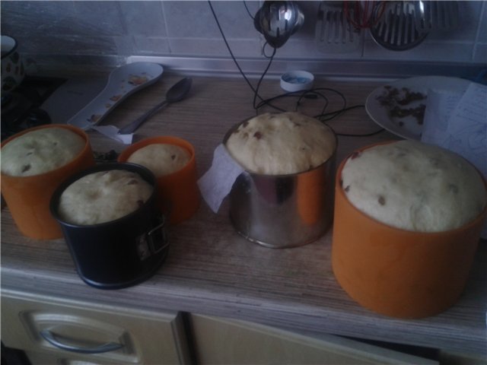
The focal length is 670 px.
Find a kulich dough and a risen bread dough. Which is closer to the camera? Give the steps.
Kulich dough: pixel (414, 186), depth ≈ 70.6 cm
Risen bread dough: pixel (281, 144), depth ≈ 79.5 cm
Depths: 70.6 < 79.5
Closer to the camera: kulich dough
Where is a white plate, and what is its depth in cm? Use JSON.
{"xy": [415, 86], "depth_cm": 109.8}
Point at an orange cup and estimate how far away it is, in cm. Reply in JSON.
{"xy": [174, 182], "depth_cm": 84.1}
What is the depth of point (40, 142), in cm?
86.1
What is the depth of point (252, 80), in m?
1.230
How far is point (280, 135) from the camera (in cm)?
80.8
